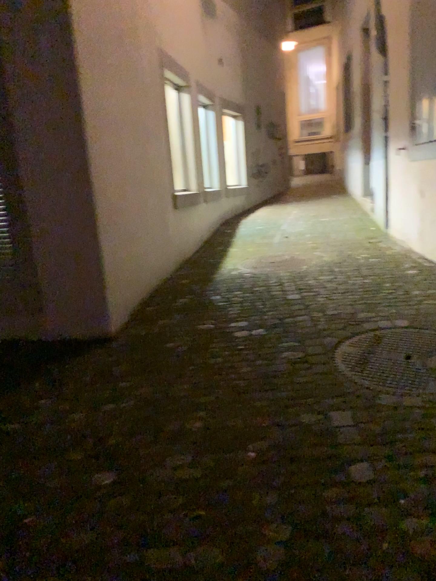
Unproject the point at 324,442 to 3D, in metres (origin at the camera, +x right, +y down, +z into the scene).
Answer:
(0.42, 0.62, 1.88)

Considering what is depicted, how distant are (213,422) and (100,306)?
1346 millimetres

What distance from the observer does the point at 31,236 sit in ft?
10.6

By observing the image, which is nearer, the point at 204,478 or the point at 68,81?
the point at 204,478

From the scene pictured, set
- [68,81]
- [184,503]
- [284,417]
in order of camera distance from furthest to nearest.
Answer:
[68,81] > [284,417] > [184,503]

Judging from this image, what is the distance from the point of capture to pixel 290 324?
2996 mm

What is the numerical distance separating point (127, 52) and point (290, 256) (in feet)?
7.50

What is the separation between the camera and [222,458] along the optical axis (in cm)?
185

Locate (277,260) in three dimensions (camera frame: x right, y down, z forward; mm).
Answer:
(568, -219, 4555)

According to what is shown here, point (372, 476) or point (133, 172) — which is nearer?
point (372, 476)

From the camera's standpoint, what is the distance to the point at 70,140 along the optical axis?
295cm

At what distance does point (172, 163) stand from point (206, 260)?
102 centimetres

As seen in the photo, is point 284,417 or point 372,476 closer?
point 372,476

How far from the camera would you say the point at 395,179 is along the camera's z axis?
15.6ft

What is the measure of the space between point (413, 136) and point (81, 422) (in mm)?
3540

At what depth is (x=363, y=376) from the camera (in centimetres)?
233

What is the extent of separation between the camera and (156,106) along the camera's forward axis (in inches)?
167

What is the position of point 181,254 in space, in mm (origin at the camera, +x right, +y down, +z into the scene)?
(-364, -308, 4953)

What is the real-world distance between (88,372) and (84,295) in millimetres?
618

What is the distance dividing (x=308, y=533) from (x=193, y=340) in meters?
1.59

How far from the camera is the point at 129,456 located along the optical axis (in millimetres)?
1948

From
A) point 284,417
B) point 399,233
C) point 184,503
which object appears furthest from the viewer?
point 399,233

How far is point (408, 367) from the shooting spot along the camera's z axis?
238cm
